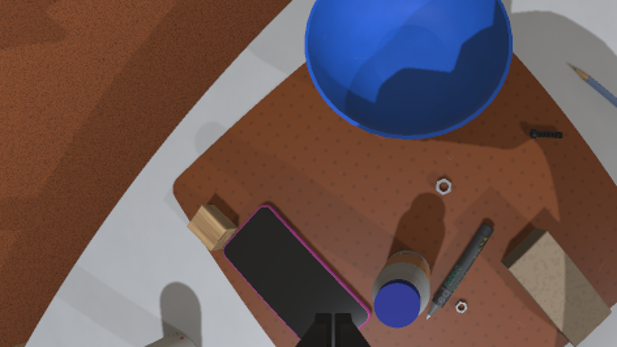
Let me know the depth of the nut at (448, 183).
[A] 20.8 centimeters [B] 12.7 centimeters [C] 33.9 centimeters
Answer: C
Say the depth of the block at (211, 227).
[A] 38.2 centimeters [B] 60.3 centimeters
Answer: A
Farther one, the bowl at (408, 43) or the box at (557, 286)?
[A] the bowl [B] the box
Answer: A
which one is more distant the marker at (461, 268) or the bottle at (401, 294)
[A] the bottle [B] the marker
Answer: B
What is the distance between the camera and the phone at (290, 273)?
[A] 19.4 centimeters [B] 37.5 centimeters [C] 5.2 centimeters [D] 10.1 centimeters
Answer: B
In this picture, how far from the camera is pixel (175, 34)?
[A] 38.8 centimeters [B] 63.7 centimeters
Answer: B
Pixel (279, 37) closer than pixel (15, 234)?
[A] No [B] Yes
Answer: B
Range to pixel (46, 200)?
[A] 68.1 centimeters [B] 33.8 centimeters [C] 137.3 centimeters
Answer: A
